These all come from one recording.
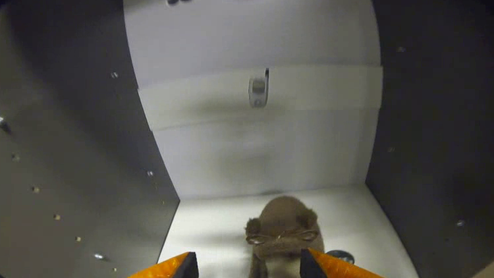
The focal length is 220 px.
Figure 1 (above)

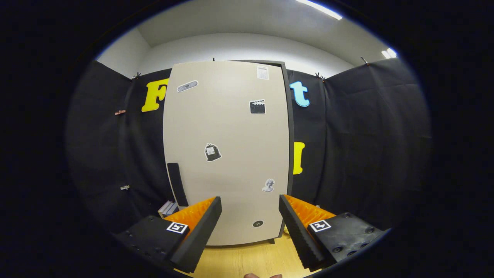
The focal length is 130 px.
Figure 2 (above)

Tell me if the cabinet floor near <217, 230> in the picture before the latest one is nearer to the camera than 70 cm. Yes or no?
yes

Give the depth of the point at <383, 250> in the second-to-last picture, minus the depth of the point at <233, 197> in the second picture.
-9.9 cm

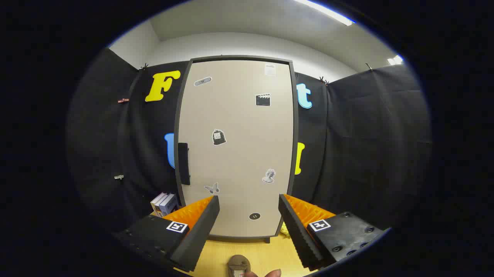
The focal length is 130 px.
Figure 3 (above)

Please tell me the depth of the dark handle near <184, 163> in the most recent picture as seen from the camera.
34.2 cm

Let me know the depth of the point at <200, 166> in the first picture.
32.4 cm

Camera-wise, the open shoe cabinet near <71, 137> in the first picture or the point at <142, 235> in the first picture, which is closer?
the open shoe cabinet near <71, 137> in the first picture

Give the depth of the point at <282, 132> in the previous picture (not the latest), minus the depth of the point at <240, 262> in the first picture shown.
10.3 cm

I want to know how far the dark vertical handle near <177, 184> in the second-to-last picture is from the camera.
24.2 cm

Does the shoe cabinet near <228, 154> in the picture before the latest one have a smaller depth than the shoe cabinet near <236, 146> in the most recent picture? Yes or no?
yes

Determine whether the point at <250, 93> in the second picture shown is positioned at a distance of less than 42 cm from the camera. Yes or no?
yes

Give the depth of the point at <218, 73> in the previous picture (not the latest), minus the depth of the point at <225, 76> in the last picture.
-9.2 cm

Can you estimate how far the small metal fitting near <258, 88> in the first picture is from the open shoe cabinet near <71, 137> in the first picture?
21.7 cm

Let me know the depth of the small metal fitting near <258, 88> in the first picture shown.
26.7 cm

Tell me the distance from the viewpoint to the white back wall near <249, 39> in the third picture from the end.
23.6 cm

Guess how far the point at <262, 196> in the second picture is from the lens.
31.2 cm

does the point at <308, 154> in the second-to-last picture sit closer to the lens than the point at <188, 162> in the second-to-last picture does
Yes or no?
no

